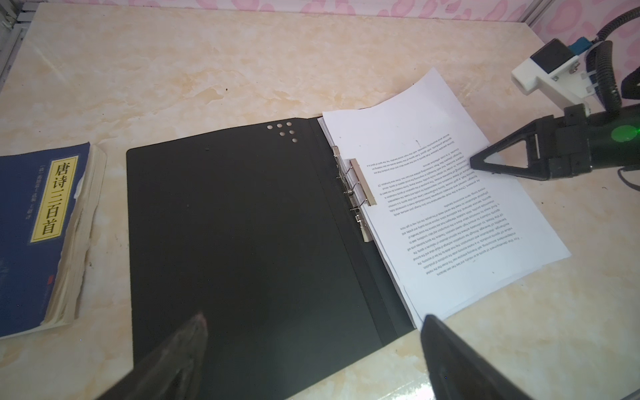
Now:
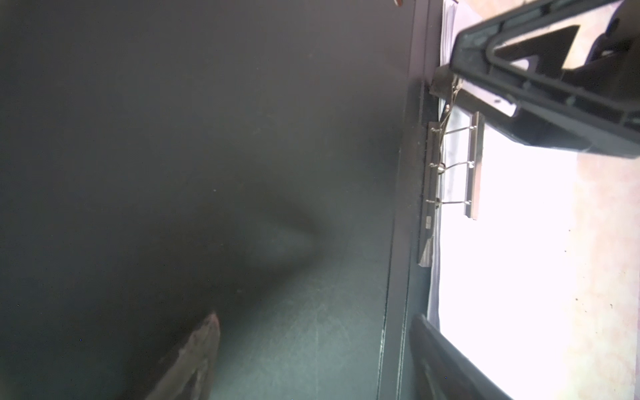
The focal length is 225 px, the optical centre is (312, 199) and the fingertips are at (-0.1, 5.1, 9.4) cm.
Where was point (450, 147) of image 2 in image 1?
[349, 180]
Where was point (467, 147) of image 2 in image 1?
[354, 176]
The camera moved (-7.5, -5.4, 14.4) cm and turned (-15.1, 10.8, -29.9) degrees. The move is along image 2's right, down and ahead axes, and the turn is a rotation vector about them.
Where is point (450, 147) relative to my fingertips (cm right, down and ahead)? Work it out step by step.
Same point in image 1: (349, 180)
Lens distortion: small
Without the rotation = (349, 180) rotated by (15.1, -10.8, 29.9) degrees = (329, 132)
Disparity in x = 329 − 450 = -121 px
Pixels from centre = 329 − 312 = 17 px
Depth = (focal length × move right − pixels from centre × move ahead) ÷ disparity = (225 × (-7.5) − 17 × 14.4) ÷ (-121) = (-1687.5 − 244.8) ÷ (-121) = -1932.3 ÷ (-121) = 16.0 cm
Right of the camera ≈ 9.8 cm
Down from the camera ≈ -3.4 cm
Offset = (right, down, depth) − fingertips = (9.8, -3.4, 16.0) − (-0.1, 5.1, 9.4) = (9.9, -8.5, 6.6) cm
Between the fingers? no
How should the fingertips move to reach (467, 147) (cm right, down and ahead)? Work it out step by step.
Same point in image 1: (354, 176)
Lens distortion: small
Without the rotation = (354, 176) rotated by (15.1, -10.8, 29.9) degrees = (335, 131)
Disparity in x = 335 − 467 = -132 px
Pixels from centre = 335 − 312 = 23 px
Depth = (focal length × move right − pixels from centre × move ahead) ÷ disparity = (225 × (-7.5) − 23 × 14.4) ÷ (-132) = (-1687.5 − 331.2) ÷ (-132) = -2018.7 ÷ (-132) = 15.3 cm
Right of the camera ≈ 10.6 cm
Down from the camera ≈ -3.3 cm
Offset = (right, down, depth) − fingertips = (10.6, -3.3, 15.3) − (-0.1, 5.1, 9.4) = (10.7, -8.4, 5.9) cm
Between the fingers? no
